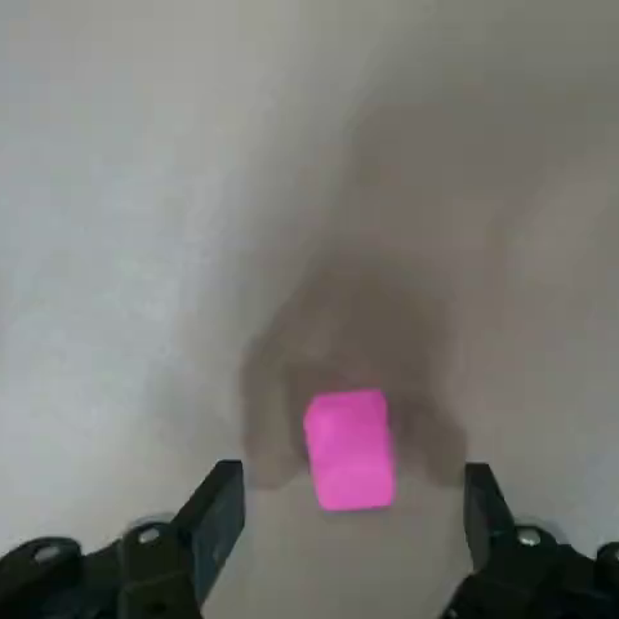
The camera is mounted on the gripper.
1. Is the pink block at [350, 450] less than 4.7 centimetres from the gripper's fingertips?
yes
